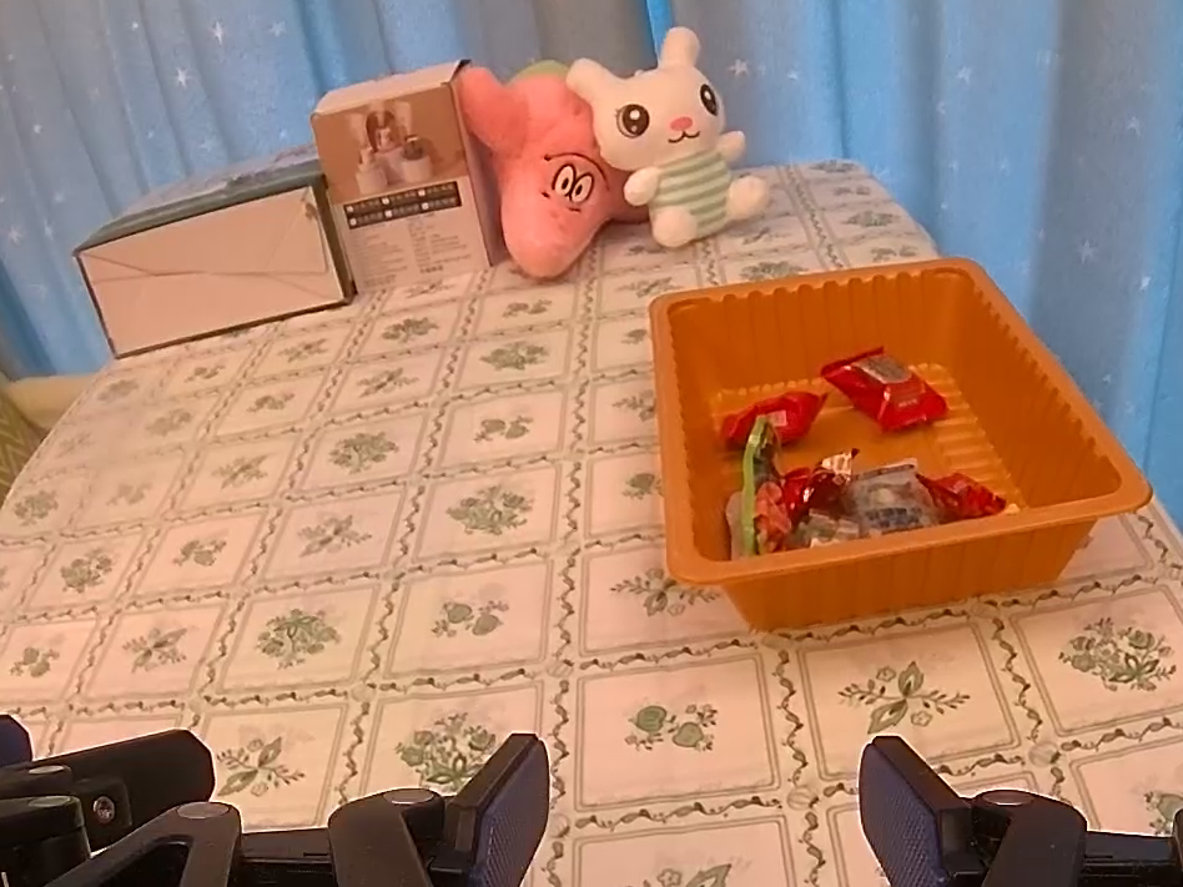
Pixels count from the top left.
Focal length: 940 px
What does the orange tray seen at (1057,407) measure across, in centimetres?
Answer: Something like 22.0 centimetres.
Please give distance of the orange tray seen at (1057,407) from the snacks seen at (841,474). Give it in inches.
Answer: Approximately 4.7 inches.
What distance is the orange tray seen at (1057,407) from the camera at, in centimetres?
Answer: Approximately 45.8 centimetres.
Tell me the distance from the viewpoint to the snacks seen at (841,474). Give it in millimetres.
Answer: That's 491 millimetres.
